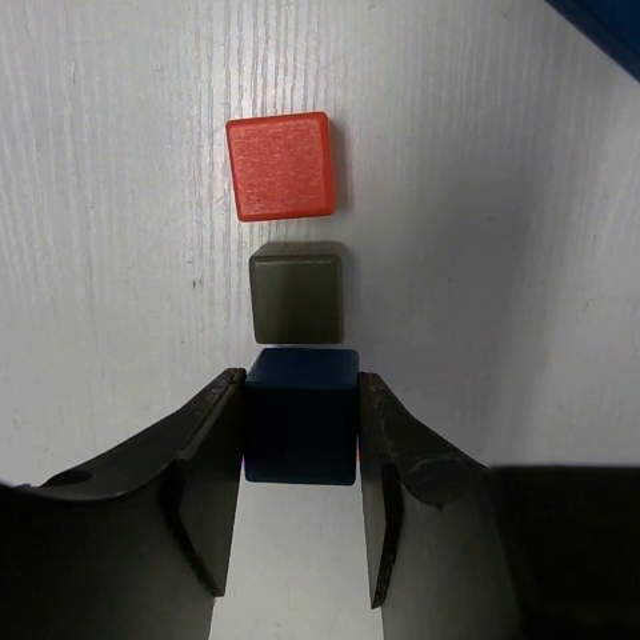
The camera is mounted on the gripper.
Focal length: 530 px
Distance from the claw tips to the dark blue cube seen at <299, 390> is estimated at 0.019 m.
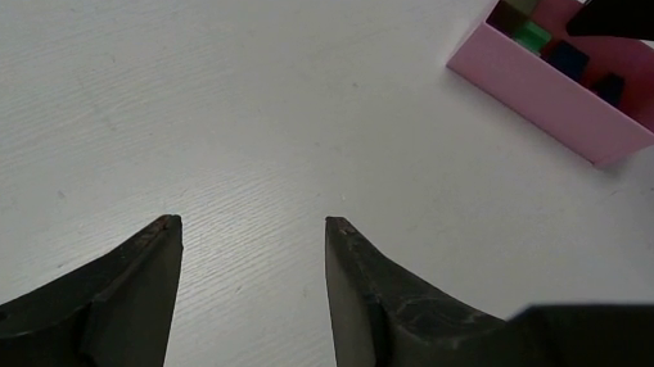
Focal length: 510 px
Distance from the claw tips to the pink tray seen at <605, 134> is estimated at 0.398 m.
